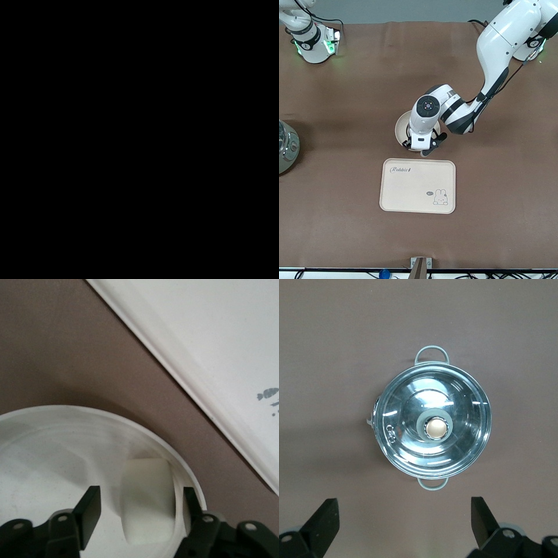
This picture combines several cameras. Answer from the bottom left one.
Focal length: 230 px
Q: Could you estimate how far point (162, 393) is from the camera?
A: 16.2 cm.
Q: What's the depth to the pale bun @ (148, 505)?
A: 14.3 cm.
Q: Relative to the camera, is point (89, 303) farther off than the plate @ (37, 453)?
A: No.
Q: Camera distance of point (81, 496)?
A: 18.2 cm.
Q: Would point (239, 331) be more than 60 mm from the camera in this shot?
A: Yes.
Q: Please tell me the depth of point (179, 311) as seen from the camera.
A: 14.5 cm.
